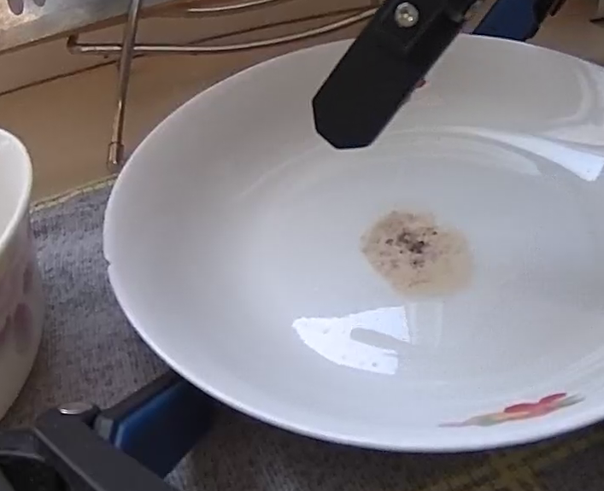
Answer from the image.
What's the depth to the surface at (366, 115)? 15.1cm
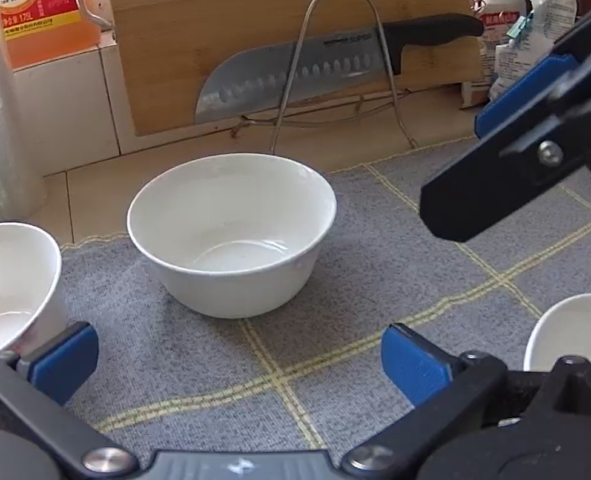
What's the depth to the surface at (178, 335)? 23.3cm
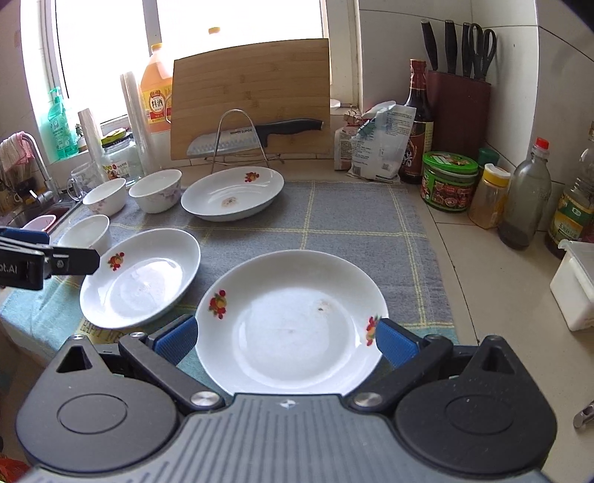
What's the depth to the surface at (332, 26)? 48.6cm
